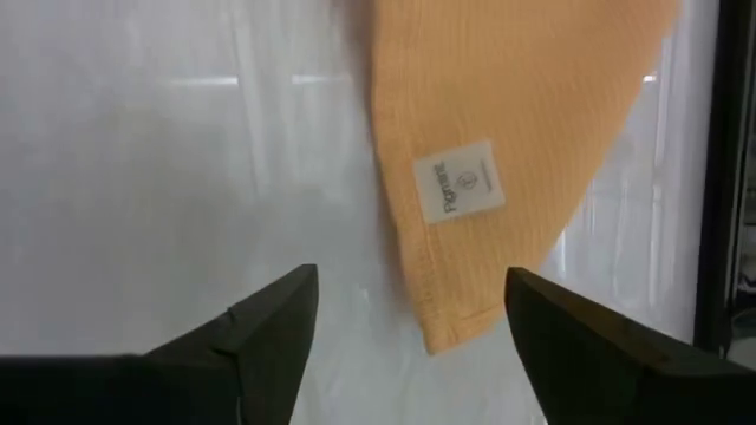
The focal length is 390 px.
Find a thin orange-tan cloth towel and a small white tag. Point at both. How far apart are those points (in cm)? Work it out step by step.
Thin orange-tan cloth towel: pixel (508, 76), depth ≈ 16.2 cm
Small white tag: pixel (453, 165), depth ≈ 15.4 cm
Difference across the image ≈ 4.6 cm
Depth difference = 16.2 − 15.4 = 0.8 cm
Total distance = √(difference across the image² + depth difference²) = √(4.6² + 0.8²) = 4.7 cm
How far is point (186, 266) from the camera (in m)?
0.13
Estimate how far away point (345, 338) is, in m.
0.16
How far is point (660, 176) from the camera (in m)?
0.27
